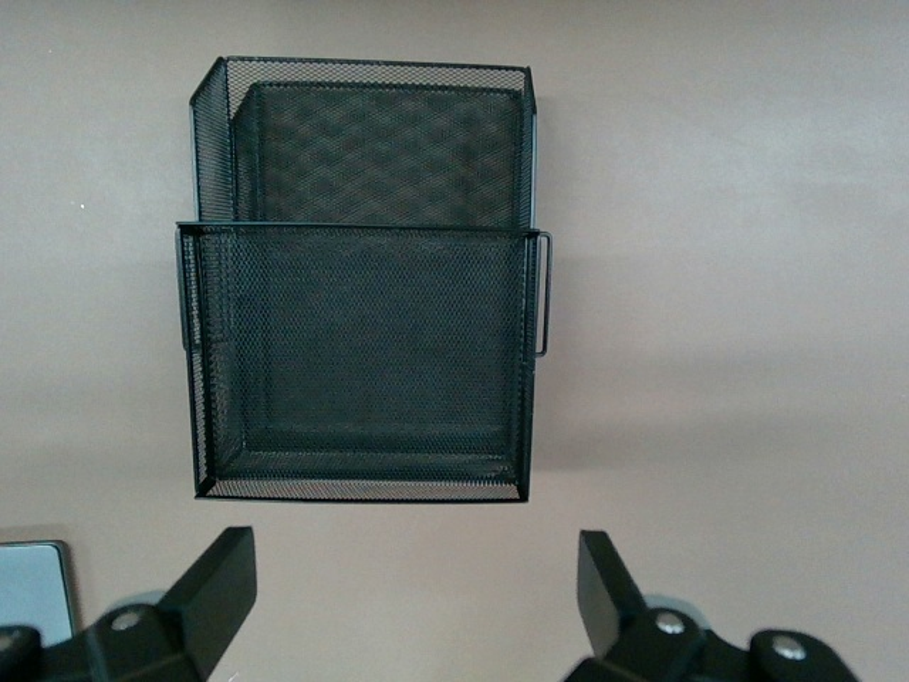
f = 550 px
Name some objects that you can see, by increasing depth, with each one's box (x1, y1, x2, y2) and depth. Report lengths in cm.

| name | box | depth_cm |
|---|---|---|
| black metal mesh basket | [178, 58, 551, 502] | 51.6 |
| smartphone | [0, 541, 75, 646] | 56.4 |

